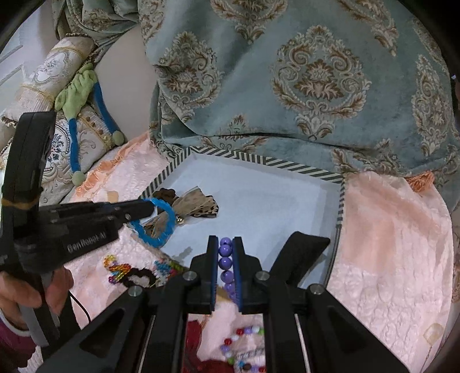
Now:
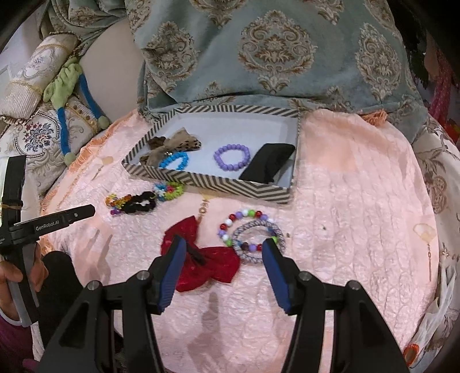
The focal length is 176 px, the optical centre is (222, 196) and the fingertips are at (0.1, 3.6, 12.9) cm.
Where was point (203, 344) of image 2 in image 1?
out of view
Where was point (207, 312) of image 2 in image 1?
out of view
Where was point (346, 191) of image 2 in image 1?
[374, 303]
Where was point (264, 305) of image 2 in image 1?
out of view
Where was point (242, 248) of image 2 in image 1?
[243, 369]
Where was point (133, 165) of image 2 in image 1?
[135, 232]
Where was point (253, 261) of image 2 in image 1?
out of view
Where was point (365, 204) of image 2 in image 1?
[388, 319]
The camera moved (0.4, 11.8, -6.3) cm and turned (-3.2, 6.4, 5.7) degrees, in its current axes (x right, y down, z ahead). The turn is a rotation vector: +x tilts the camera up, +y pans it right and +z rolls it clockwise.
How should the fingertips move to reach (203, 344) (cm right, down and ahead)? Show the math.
In image 1: out of view, so can't triangulate
Depth: about 13.2 cm
Right of the camera: about -2.0 cm
Down from the camera: about 15.2 cm
Offset = (right, down, depth) - fingertips = (-2.0, 15.2, 13.2) - (0.1, 3.6, 12.9) = (-2.1, 11.6, 0.3) cm
If I closed now, would that point be between the fingertips? no
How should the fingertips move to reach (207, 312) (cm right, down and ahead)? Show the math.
In image 1: out of view, so can't triangulate
Depth: about 15.6 cm
Right of the camera: about -1.6 cm
Down from the camera: about 12.2 cm
Offset = (right, down, depth) - fingertips = (-1.6, 12.2, 15.6) - (0.1, 3.6, 12.9) = (-1.7, 8.6, 2.7) cm
If I closed now, would that point be between the fingertips? no
